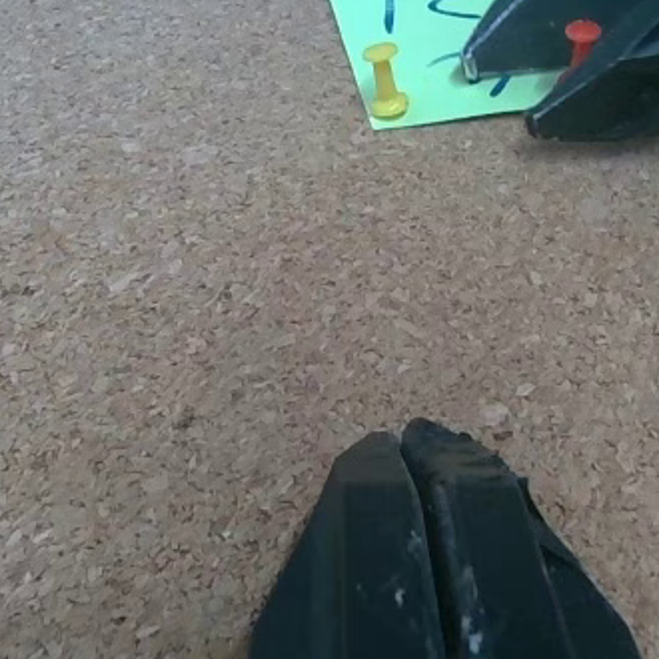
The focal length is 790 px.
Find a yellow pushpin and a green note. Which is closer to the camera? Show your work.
Yellow pushpin: pixel (388, 104), depth ~ 15.4 cm
Green note: pixel (424, 4), depth ~ 18.5 cm
Depths: 15.4 < 18.5
Closer to the camera: yellow pushpin
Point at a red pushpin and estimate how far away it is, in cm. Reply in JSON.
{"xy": [584, 34], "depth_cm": 15.4}
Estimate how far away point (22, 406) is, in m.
0.11
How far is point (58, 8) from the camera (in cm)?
17.5
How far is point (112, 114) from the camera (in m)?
0.15
